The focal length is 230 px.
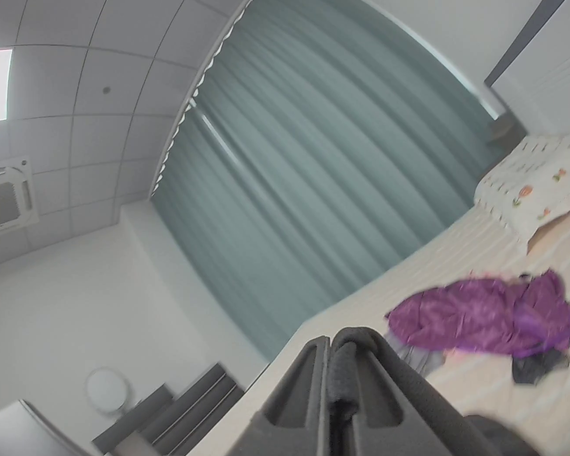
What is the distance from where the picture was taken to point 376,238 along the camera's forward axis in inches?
62.09

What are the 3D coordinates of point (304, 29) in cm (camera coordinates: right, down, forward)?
(8.0, -155.9, 142.6)

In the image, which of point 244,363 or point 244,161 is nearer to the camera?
point 244,161

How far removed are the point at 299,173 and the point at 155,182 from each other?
2.317 m

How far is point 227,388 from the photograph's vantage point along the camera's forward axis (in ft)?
7.555

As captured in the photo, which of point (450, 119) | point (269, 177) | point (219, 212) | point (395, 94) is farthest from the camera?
point (219, 212)

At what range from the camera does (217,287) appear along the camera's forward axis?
2799mm

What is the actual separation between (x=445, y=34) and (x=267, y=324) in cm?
289.1

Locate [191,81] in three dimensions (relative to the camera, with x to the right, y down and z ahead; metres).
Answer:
(-1.045, -1.518, 2.114)

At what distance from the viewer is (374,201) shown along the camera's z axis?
1515mm

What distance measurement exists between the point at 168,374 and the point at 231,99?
3.021 meters

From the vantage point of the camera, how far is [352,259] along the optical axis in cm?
172.6

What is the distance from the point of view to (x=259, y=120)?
73.16 inches

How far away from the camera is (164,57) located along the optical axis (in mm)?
1676

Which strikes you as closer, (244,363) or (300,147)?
(300,147)

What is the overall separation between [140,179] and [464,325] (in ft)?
11.322

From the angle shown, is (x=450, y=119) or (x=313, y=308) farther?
(x=313, y=308)

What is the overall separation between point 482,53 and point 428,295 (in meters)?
1.082

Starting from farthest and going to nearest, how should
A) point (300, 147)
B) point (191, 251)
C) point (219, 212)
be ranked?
point (191, 251)
point (219, 212)
point (300, 147)

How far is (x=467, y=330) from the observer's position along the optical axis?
33.1cm

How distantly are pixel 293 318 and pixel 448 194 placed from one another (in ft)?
5.951

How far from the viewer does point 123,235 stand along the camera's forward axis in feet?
9.818

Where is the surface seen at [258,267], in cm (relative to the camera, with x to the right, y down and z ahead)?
(-27.2, 39.6, 230.6)
